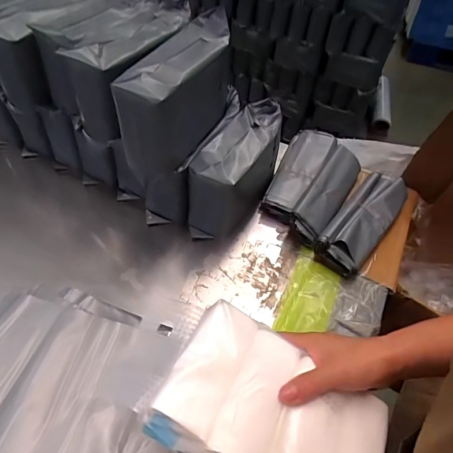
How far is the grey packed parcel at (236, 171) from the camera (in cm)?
60.1
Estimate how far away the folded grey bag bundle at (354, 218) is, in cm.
60.6
